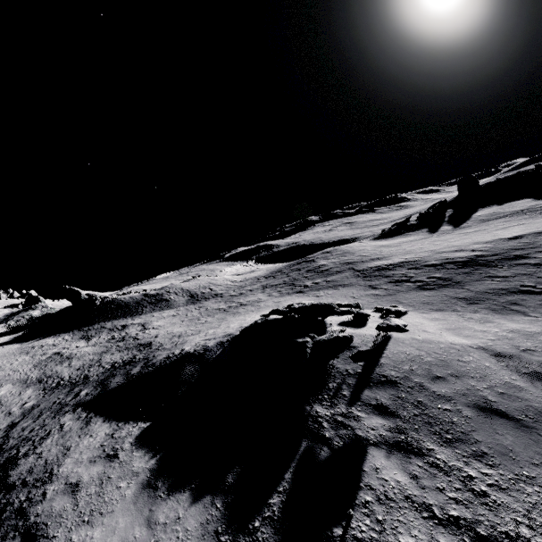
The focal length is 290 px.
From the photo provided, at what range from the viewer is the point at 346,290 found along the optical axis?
1835cm

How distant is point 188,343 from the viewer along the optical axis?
15574 mm

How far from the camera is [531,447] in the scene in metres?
5.90

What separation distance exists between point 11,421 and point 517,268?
85.6 feet

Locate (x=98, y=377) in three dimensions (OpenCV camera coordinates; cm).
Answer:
(-989, 613, 1624)

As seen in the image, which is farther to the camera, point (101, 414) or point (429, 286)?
point (429, 286)

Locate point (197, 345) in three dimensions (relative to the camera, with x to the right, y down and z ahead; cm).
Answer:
(-358, 365, 1391)

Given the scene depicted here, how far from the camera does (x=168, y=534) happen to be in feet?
17.9

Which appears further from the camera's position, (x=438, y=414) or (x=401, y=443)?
(x=438, y=414)

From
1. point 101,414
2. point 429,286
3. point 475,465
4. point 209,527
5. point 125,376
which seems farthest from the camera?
point 429,286

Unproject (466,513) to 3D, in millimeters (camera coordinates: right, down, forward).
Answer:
(3280, 4088, 4842)

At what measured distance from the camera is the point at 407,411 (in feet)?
23.7

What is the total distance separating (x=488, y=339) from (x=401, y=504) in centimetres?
650

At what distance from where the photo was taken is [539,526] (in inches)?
181

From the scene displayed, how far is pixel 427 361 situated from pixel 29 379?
2466 cm

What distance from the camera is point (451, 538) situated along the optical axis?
4496 millimetres

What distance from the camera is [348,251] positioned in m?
31.9

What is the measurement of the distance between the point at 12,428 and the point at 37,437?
439 centimetres

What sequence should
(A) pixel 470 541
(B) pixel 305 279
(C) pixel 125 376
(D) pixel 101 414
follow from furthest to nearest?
(B) pixel 305 279
(C) pixel 125 376
(D) pixel 101 414
(A) pixel 470 541

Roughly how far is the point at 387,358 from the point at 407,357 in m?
0.58

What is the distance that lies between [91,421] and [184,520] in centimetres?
713

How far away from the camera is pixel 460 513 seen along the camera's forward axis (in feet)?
15.9
